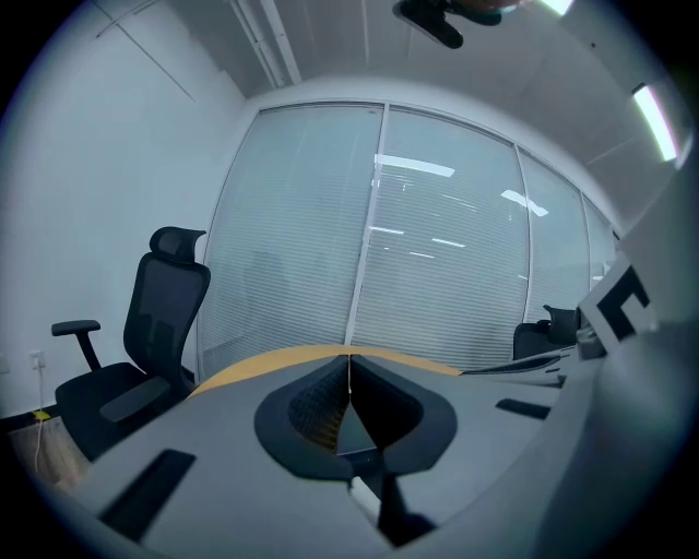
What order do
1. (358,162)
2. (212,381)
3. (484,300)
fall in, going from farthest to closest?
(358,162)
(484,300)
(212,381)

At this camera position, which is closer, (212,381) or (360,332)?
(212,381)

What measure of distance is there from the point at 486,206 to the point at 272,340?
4.915ft

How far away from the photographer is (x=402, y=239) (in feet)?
2.701

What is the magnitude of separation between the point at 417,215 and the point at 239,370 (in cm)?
100.5

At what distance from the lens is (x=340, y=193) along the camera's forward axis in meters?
0.865

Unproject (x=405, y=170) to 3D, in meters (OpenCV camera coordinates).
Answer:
(0.331, -0.622, 0.830)

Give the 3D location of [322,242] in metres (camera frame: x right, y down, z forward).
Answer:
(-0.138, -0.189, 0.866)

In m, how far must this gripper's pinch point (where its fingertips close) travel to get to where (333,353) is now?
0.621

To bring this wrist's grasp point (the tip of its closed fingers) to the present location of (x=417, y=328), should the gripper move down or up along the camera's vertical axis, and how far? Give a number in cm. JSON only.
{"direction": "down", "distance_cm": 20.6}

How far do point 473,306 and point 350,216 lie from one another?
2.742 ft

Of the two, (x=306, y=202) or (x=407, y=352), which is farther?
(x=306, y=202)

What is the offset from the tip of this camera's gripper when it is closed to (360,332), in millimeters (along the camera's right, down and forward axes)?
(56, 227, 718)

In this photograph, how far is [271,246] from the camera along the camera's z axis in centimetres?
89.6

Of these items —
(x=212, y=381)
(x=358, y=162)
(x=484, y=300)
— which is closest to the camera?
(x=212, y=381)

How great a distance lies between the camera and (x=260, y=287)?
0.895m

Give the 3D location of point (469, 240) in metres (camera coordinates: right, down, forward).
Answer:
(0.668, -0.209, 0.787)

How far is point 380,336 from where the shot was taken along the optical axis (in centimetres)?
81.8

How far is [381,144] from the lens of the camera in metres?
0.847

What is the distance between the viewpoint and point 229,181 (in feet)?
3.101

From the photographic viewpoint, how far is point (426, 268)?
0.807m

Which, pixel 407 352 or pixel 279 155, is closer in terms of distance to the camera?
pixel 407 352

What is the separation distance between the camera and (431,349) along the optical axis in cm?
78.9

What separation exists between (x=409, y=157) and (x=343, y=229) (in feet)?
1.994

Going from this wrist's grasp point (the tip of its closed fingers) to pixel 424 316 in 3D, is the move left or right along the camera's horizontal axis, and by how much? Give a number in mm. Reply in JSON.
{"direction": "right", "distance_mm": 384}

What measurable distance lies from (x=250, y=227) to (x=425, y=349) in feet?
4.055

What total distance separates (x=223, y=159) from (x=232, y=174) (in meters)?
0.173
